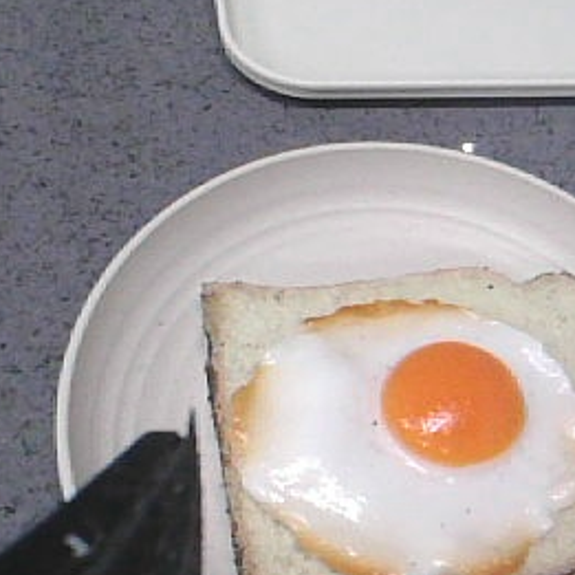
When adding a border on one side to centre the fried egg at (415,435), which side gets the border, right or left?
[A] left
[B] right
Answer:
B
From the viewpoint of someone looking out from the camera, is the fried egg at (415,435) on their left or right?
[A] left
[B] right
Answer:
B
